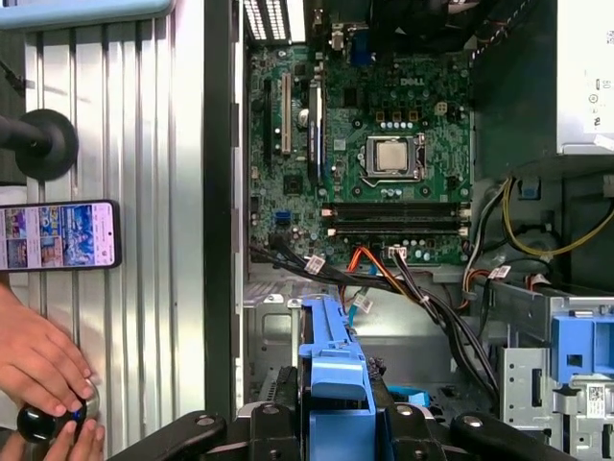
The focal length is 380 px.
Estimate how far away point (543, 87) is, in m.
0.29
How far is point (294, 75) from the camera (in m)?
0.42
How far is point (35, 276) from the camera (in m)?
0.45
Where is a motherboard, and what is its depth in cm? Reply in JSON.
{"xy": [361, 153], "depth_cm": 41.9}
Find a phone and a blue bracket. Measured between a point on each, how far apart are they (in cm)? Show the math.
Phone: at (67, 235), depth: about 43.5 cm
Blue bracket: at (340, 372), depth: about 12.0 cm
Gap in the image plane: about 29.1 cm
Depth gap = 43.5 - 12.0 = 31.5 cm
Straight-line distance = sqrt(gap in the image plane^2 + depth gap^2) = sqrt(29.1^2 + 31.5^2) = 42.9 cm
